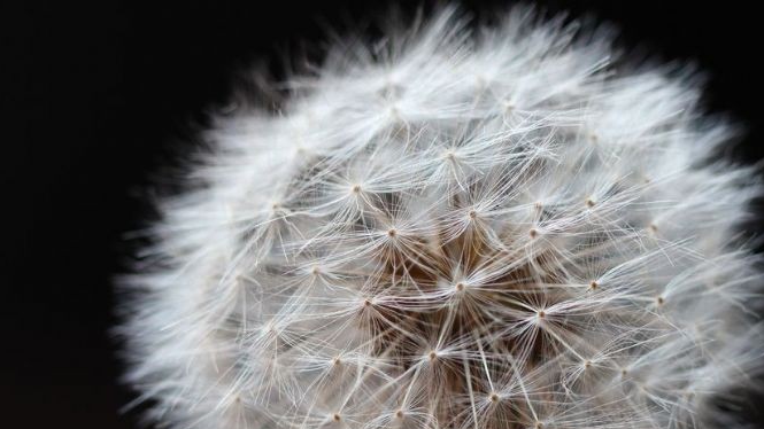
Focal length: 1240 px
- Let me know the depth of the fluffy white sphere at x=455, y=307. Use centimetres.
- about 7.7 cm
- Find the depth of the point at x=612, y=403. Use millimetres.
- about 79 mm
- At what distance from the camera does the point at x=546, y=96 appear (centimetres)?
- about 8.4 cm
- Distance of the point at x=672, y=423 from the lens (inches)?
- about 3.3 in
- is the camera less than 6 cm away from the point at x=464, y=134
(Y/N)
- N
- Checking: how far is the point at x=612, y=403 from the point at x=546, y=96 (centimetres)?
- about 2.1 cm
